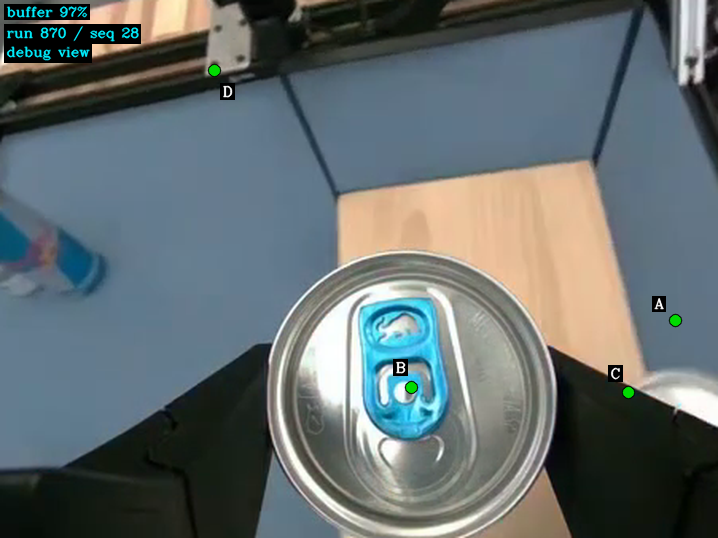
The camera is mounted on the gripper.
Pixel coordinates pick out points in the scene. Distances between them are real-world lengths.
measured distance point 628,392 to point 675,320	35.1 cm
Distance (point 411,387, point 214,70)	54.7 cm
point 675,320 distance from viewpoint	37.6 cm
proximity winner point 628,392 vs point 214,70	point 628,392
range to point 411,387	8.9 cm
